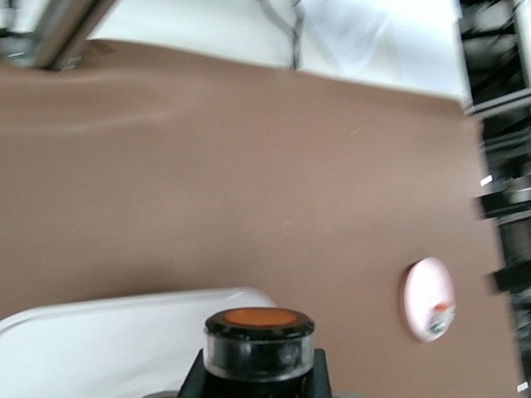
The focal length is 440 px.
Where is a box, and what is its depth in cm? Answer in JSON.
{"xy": [57, 364], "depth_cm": 36.5}
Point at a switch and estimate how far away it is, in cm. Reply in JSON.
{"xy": [258, 364], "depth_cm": 12.4}
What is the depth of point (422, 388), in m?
0.953
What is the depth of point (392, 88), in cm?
102.9
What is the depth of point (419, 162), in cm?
106.2
